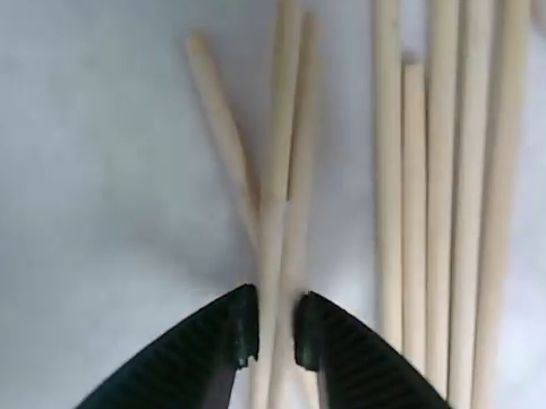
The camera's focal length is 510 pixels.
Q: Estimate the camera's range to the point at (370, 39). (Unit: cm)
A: about 13.1 cm
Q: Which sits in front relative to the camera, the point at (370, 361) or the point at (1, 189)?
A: the point at (370, 361)
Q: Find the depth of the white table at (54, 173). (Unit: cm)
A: about 13.8 cm
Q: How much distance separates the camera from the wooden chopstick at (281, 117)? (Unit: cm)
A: about 13.4 cm
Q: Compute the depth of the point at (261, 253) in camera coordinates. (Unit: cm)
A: about 14.1 cm
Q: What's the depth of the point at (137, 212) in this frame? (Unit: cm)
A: about 14.1 cm
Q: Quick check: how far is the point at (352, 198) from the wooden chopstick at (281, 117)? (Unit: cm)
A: about 3.0 cm
